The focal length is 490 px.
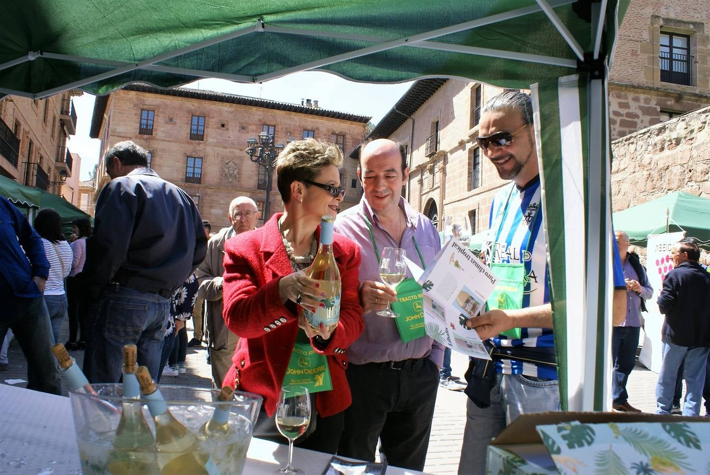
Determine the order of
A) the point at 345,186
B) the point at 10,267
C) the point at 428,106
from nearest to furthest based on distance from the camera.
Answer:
the point at 10,267
the point at 428,106
the point at 345,186

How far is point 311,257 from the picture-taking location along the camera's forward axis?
2096mm

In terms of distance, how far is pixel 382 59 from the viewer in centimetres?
236

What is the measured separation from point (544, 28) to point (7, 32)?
240 centimetres

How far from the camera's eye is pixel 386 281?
2098 millimetres

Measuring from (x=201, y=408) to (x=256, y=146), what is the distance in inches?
655

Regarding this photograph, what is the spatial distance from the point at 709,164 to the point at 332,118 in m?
33.1

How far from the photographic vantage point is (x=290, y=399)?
1.45 meters

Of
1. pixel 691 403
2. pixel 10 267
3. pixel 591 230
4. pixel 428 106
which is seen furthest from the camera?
pixel 428 106

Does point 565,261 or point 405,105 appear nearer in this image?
point 565,261

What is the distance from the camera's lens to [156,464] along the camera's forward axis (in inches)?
35.8

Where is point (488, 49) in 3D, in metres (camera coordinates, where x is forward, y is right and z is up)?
(2.04, 0.55, 0.78)

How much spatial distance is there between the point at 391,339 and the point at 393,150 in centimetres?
96

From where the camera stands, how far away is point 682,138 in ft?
35.6

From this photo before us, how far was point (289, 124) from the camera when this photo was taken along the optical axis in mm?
39969

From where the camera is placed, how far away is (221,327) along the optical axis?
449 centimetres

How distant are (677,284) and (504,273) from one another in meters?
4.87

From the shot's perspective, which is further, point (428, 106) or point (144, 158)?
point (428, 106)

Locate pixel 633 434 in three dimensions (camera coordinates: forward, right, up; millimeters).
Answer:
(800, 452, -319)

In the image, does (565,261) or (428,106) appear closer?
(565,261)

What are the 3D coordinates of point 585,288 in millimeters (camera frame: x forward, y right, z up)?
(1674, 785, -173)

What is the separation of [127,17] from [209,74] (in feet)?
1.45

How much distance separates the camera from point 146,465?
0.91 m
